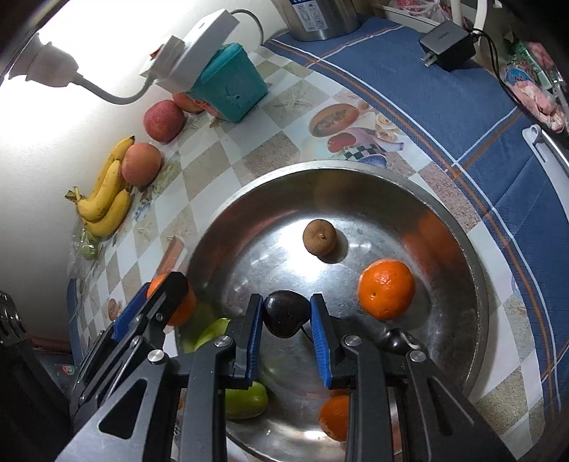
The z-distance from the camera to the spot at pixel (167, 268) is 23 centimeters.
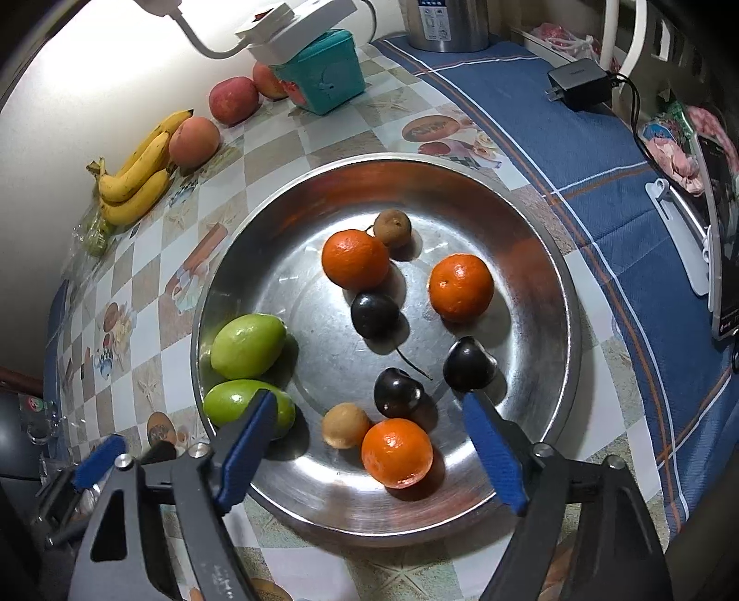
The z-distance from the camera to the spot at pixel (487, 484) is 11 centimeters.
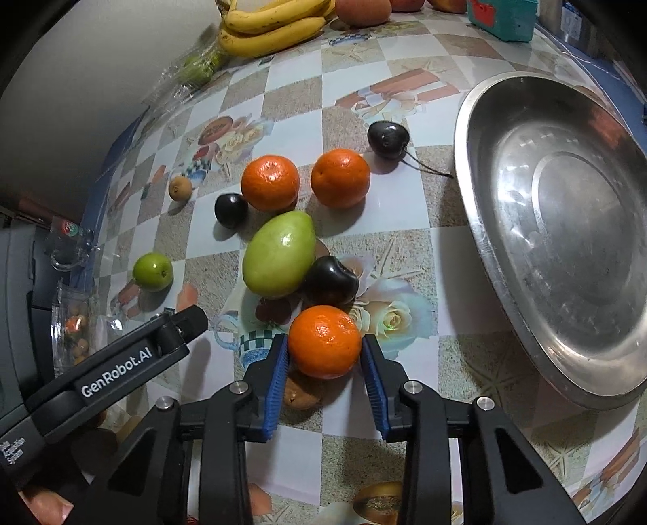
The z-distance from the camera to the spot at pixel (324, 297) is 13 centimeters.
